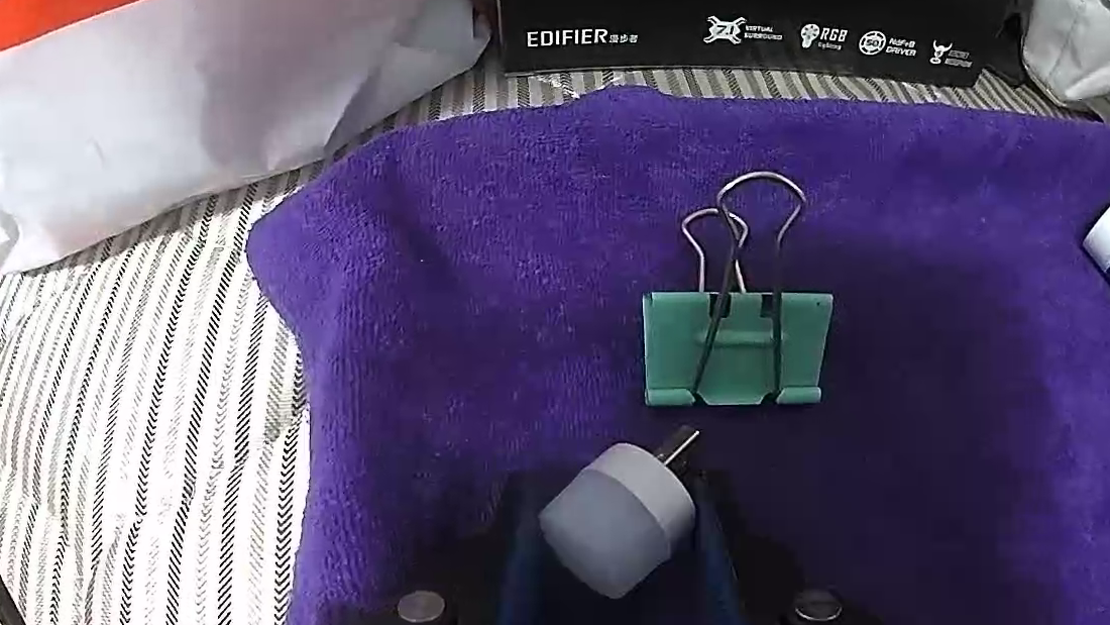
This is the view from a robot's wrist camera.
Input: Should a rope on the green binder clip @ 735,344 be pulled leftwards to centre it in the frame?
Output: yes
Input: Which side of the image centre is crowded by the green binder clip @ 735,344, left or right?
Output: right
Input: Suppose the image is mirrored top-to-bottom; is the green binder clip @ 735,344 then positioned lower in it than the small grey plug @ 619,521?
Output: yes
